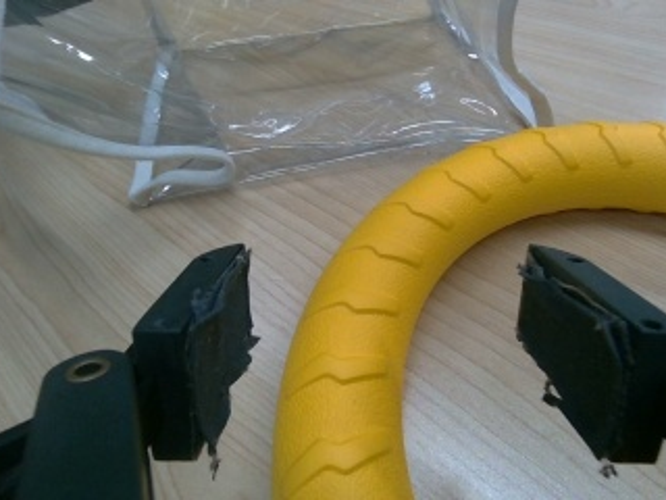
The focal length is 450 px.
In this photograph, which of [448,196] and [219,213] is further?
[219,213]

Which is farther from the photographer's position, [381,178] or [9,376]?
[381,178]

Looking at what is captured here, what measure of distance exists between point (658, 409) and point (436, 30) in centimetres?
36.4

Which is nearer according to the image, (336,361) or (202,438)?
(202,438)

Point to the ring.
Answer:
(550, 157)

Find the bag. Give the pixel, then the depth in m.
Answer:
[302, 84], 0.331 m

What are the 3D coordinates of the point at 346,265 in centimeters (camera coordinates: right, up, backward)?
(0.5, -0.6, -16.7)

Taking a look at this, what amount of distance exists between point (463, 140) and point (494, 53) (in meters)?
0.064

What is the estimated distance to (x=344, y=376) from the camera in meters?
0.138

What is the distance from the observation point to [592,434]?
0.245 ft

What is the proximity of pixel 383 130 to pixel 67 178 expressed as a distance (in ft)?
0.662

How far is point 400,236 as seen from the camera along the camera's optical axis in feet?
0.565

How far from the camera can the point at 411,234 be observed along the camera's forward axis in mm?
173

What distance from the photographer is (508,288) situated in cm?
20.0

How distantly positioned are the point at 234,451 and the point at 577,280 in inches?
5.41

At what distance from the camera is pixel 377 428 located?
130 mm

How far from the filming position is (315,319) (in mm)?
155

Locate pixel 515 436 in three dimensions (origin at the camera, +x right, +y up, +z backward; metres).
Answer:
(0.066, -0.067, -0.160)

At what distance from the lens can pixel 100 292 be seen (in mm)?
224
